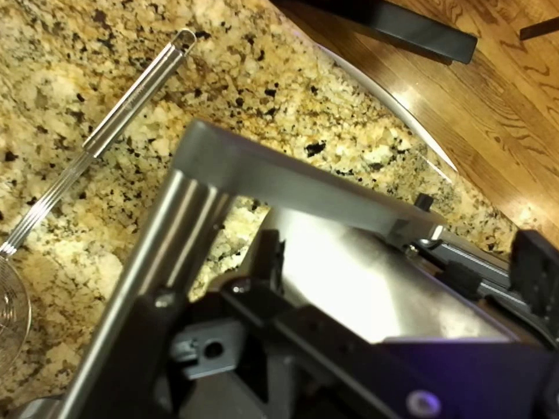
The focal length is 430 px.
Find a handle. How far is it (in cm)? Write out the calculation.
Pixel: (164, 66)
Opposite edges: (88, 153), (193, 32)
Size in the image = √((193 - 88)² + (153 - 32)²) = 160 px
Actual size ≈ 13.9 cm
Distance from the camera = focal length · actual size / size in the image = 430 · 13.9 / 160 = 37.4 cm
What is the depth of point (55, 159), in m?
0.379
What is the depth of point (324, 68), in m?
0.395
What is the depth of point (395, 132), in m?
0.418
